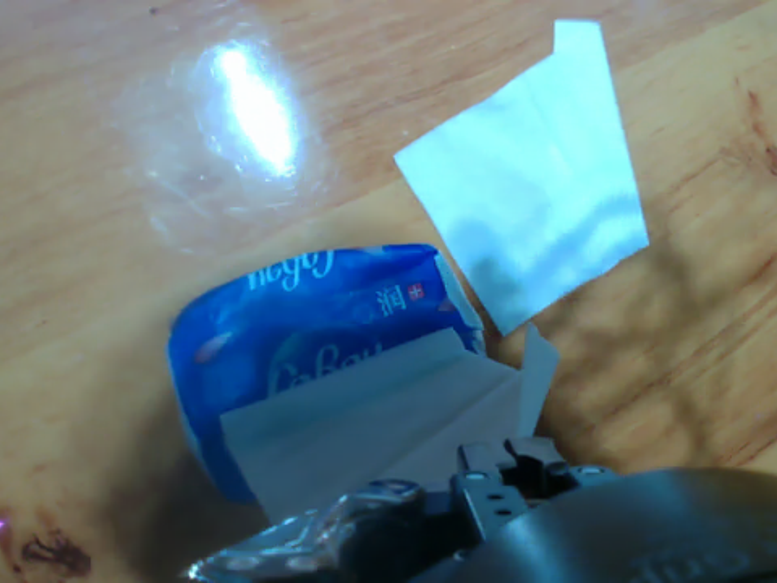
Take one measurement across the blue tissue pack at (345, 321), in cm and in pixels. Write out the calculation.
Actual span ≈ 14.4 cm
Opposite edges: (185, 425), (443, 258)
Span in the image = √((443 - 185)² + (425 - 258)²) = 307 px
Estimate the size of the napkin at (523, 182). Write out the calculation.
Actual span ≈ 11.6 cm
Opposite edges: (441, 235), (620, 122)
Span in the image = √((620 - 441)² + (235 - 122)²) = 212 px
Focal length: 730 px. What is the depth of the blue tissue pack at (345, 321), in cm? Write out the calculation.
Depth = focal length × actual span / span in the image = 730 × 14.4 / 307 = 34.2 cm
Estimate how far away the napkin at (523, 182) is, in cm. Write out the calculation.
Depth = focal length × actual span / span in the image = 730 × 11.6 / 212 = 39.9 cm
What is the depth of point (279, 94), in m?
0.37
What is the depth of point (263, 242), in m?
0.38
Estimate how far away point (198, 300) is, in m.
0.35
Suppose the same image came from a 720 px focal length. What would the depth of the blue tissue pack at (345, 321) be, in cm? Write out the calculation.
Depth = focal length × actual span / span in the image = 720 × 14.4 / 307 = 33.8 cm
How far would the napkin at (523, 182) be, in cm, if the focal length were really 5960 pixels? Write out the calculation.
Depth = focal length × actual span / span in the image = 5960 × 11.6 / 212 = 326.1 cm
